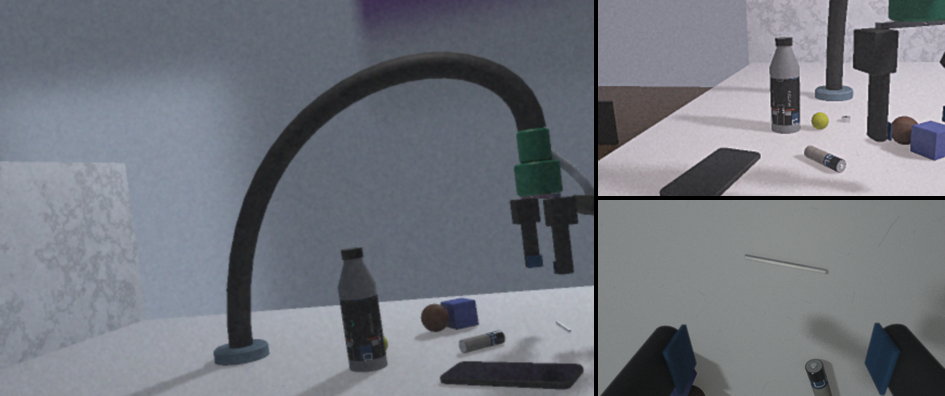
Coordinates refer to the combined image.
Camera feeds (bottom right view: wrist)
Compute the distance along the gripper's forward axis from the finger tips to the driver bit. In centimeters, please. Answer: In the gripper's forward direction, the gap from the tips to the driver bit measures 8.1cm.
The battery — how much sideways and how much up or down to line up in centimeters? Answer: The horizontal and vertical correction to target the battery is 4.0cm right and 10.2cm down.
Give me the in-plane correction for aiming the gripper at the driver bit. In centimeters, please. Answer: To face the driver bit head-on, the hand should translate 0.5cm right and 1.0cm up.
